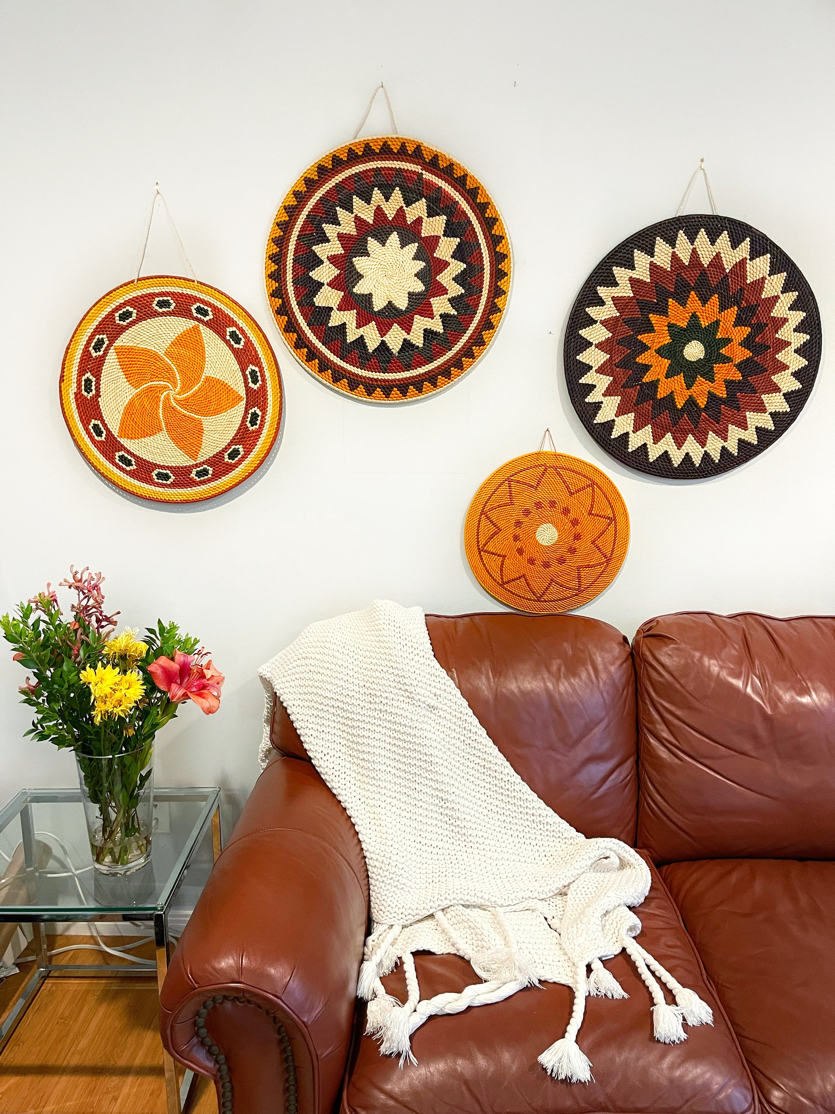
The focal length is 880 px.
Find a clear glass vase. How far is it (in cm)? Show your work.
Position in the image: (118, 808)
Opposite edges: (117, 754), (119, 873)
Apparent size = sqrt((119 - 117)^2 + (873 - 754)^2) = 119 px
Physical size: about 22.7 cm
Distance = focal length * physical size / apparent size = 880 * 22.7 / 119 = 167.9 cm
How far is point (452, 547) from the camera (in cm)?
194.7
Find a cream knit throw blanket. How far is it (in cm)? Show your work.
Position in the image: (457, 838)
Opposite edges: (306, 631), (667, 1042)
Apparent size = sqrt((667 - 306)^2 + (1042 - 631)^2) = 547 px
Physical size: about 103.1 cm
Distance = focal length * physical size / apparent size = 880 * 103.1 / 547 = 165.9 cm
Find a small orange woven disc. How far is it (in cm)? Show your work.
Position in the image: (547, 532)
Opposite edges: (472, 568), (622, 497)
Apparent size = sqrt((622 - 472)^2 + (568 - 497)^2) = 166 px
Physical size: about 36.1 cm
Distance = focal length * physical size / apparent size = 880 * 36.1 / 166 = 191.4 cm
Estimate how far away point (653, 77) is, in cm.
175.6
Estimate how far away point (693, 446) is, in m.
1.869
